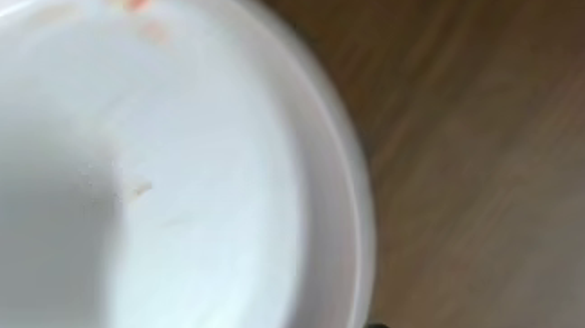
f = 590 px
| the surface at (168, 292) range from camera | 18.9 cm |
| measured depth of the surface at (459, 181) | 18.9 cm |
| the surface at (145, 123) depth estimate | 18.7 cm |
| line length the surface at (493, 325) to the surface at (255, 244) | 7.3 cm |
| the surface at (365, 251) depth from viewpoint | 17.8 cm |
